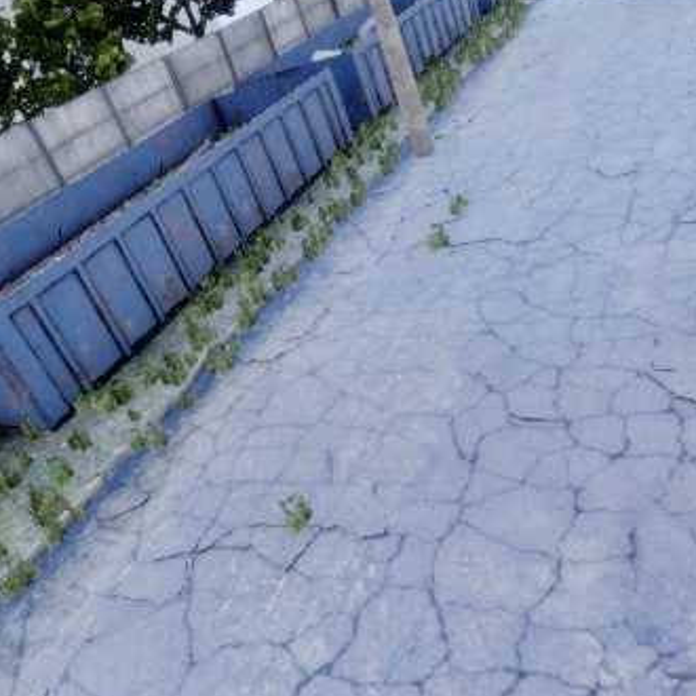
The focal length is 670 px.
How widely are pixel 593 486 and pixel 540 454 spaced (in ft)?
2.21

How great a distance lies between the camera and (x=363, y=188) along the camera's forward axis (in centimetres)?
1482

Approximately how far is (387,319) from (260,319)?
2570 millimetres

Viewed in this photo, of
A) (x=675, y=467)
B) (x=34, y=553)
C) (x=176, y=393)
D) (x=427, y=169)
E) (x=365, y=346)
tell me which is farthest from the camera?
(x=427, y=169)

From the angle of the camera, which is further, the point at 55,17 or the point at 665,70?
the point at 55,17

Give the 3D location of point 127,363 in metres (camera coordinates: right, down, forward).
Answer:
(-3.97, 0.23, 12.16)

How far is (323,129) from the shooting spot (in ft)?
56.6

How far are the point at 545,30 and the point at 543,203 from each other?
1403 cm

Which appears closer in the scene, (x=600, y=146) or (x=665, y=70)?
(x=600, y=146)

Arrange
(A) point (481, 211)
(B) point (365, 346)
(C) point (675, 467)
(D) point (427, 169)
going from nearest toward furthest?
(C) point (675, 467)
(B) point (365, 346)
(A) point (481, 211)
(D) point (427, 169)

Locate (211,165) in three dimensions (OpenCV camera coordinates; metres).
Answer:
(-2.83, -3.83, 13.64)

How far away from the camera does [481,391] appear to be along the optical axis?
833cm

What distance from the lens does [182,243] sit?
13.1 m

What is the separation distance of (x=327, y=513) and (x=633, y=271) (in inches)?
210

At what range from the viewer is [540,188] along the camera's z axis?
12.4 meters

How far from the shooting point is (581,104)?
15.3 meters

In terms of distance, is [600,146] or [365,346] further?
[600,146]

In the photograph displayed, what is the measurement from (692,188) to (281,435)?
745 cm

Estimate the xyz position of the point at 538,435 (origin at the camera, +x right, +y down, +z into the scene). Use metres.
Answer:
(2.04, 0.90, 7.45)

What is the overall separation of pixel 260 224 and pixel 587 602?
37.4ft

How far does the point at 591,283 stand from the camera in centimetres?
938

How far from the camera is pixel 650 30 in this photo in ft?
60.1

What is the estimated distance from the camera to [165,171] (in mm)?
18214
